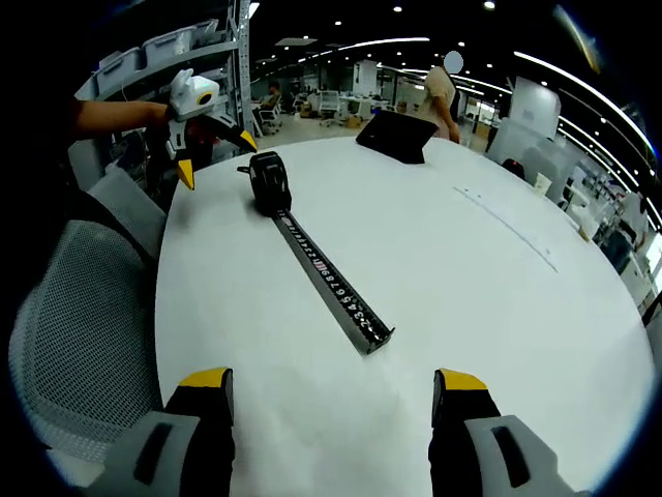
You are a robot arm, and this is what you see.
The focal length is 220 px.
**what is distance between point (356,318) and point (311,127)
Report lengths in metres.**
Roughly 4.526 m.

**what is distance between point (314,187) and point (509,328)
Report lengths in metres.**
Roughly 0.367 m.

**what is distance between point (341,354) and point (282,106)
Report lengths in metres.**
Roughly 5.982 m.

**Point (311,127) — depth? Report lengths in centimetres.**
Roughly 376.1 cm.

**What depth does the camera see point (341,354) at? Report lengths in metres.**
Roughly 0.175 m.

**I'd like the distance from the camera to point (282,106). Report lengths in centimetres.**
Roughly 439.4 cm.

